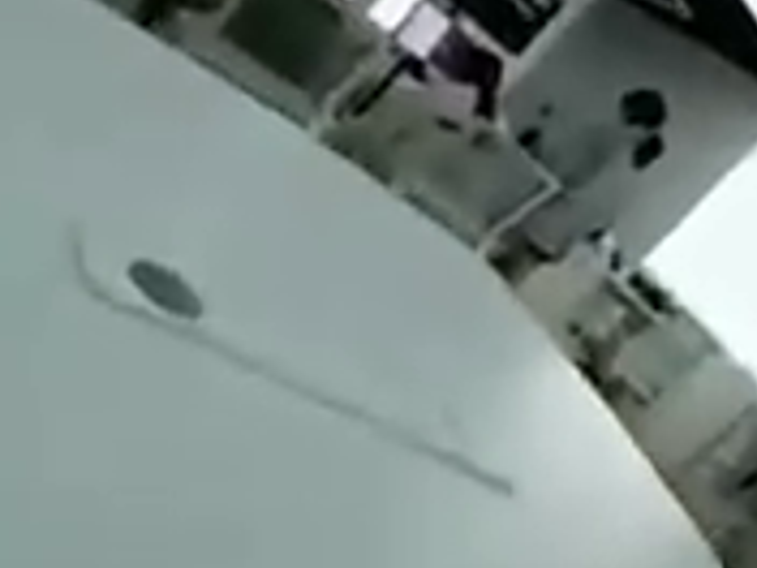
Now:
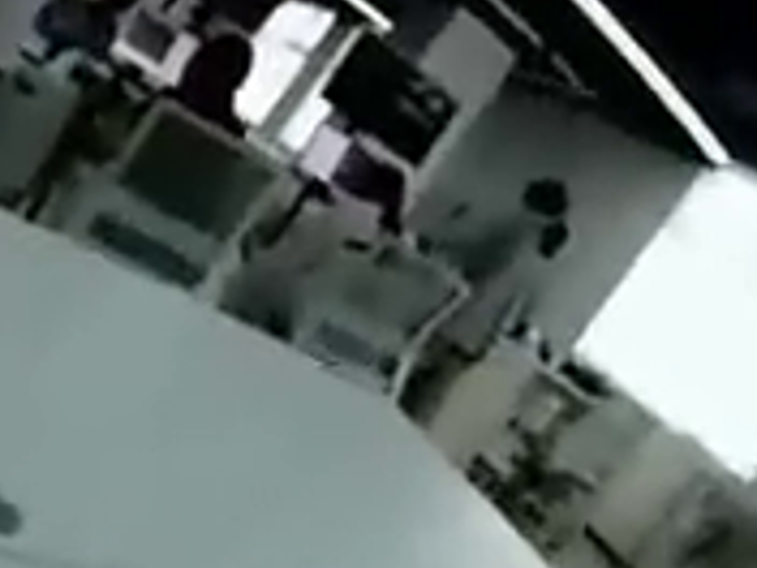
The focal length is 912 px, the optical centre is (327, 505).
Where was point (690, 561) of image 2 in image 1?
[737, 491]
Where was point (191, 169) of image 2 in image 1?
[294, 27]
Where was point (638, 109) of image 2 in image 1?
[739, 38]
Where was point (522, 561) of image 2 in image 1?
[624, 450]
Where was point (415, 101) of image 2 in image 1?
out of view
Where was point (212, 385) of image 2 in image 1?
[349, 225]
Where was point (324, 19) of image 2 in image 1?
out of view
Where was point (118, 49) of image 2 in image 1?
out of view
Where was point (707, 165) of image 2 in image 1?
out of view
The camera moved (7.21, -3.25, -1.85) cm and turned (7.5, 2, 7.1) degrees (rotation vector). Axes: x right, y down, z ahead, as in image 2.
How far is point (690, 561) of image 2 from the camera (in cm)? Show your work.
Same point in image 1: (737, 491)
Lens distortion: too large to triangulate
Estimated depth ≈ 476.8 cm
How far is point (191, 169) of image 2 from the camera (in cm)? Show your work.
Same point in image 1: (294, 27)
Lens distortion: too large to triangulate
Estimated depth ≈ 244.3 cm
